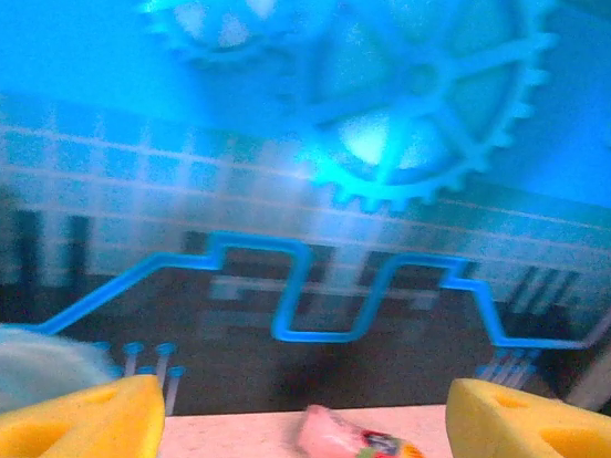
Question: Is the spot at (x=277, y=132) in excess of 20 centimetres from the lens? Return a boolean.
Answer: true

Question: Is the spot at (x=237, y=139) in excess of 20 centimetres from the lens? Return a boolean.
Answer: true

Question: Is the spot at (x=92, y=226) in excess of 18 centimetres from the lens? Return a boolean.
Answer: true

